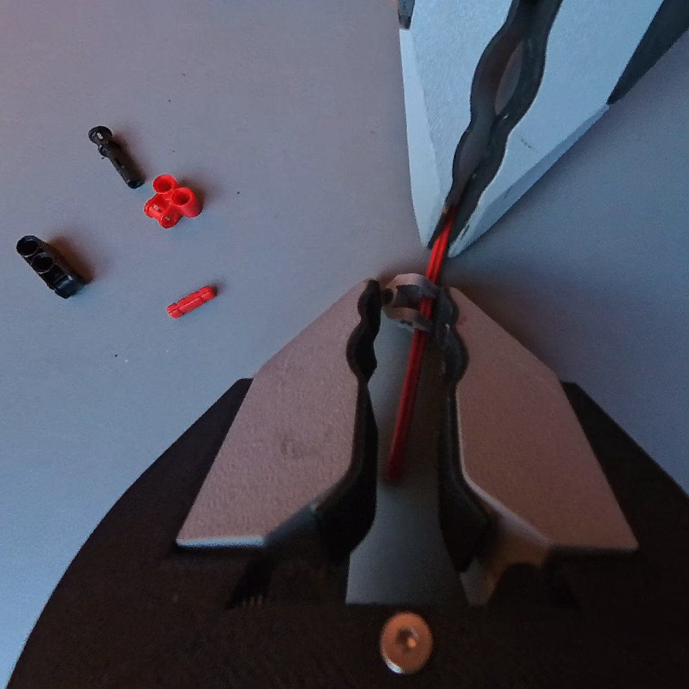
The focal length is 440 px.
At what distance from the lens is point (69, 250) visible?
0.17m

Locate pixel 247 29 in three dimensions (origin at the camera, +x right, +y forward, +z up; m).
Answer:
(-0.037, 0.182, 0.127)

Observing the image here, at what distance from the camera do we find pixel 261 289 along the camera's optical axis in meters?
0.16

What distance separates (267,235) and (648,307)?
0.14m

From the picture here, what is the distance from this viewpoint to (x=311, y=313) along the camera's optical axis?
0.15m

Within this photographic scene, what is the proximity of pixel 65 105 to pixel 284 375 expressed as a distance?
0.15 metres

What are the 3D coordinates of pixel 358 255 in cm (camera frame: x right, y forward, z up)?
(0.7, 15.7, 3.2)

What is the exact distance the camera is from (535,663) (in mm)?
46

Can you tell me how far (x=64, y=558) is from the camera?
0.15m

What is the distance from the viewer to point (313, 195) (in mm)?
164

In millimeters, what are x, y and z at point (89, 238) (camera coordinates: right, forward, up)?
(-86, 169, 38)

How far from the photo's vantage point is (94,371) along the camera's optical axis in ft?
0.52

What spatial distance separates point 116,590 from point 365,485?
0.04 meters

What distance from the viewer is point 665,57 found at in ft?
0.53

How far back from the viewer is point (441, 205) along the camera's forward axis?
13.5 centimetres
